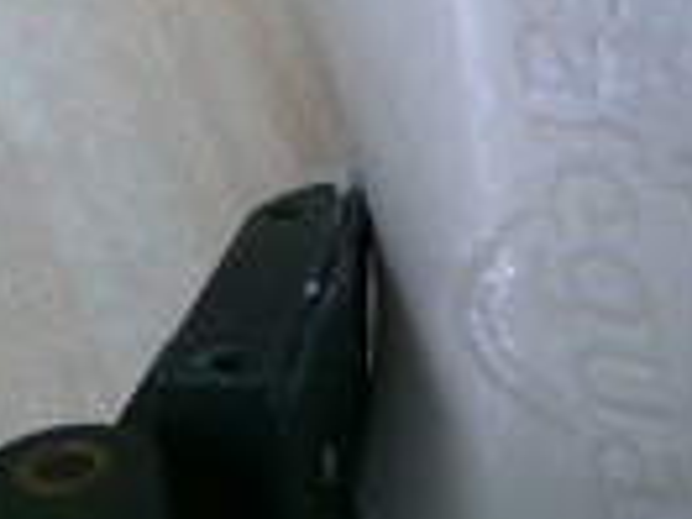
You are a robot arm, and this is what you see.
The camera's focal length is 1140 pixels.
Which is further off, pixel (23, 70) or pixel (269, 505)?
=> Pixel (23, 70).
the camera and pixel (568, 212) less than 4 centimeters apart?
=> No.
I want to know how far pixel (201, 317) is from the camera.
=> 7.7 centimeters.
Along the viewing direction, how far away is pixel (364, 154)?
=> 8.8 centimeters.
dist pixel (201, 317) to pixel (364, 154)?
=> 1.9 centimeters.
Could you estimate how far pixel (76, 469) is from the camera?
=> 6.7 centimeters.
